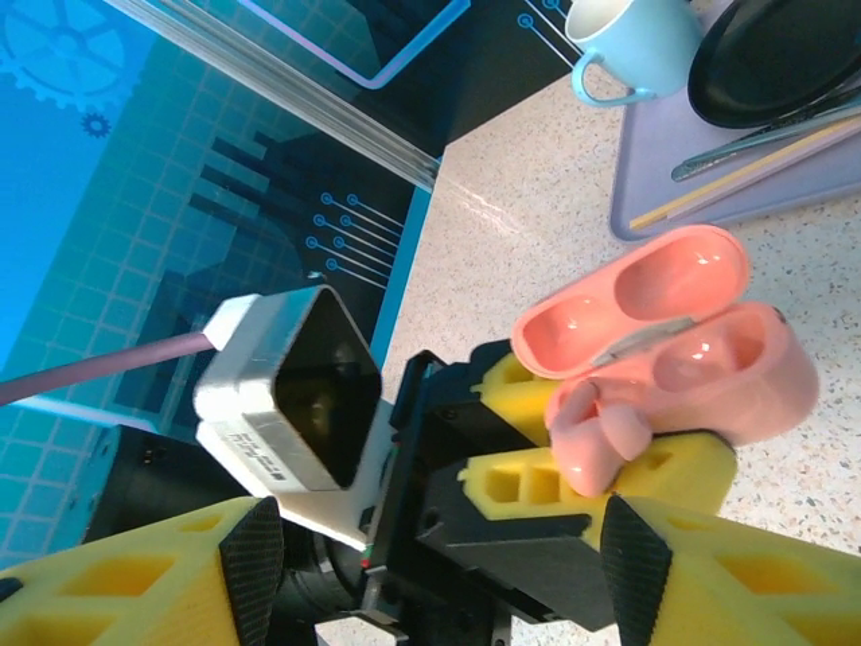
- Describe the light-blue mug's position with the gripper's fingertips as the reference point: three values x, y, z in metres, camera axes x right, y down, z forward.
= 0.153, -0.266, 0.325
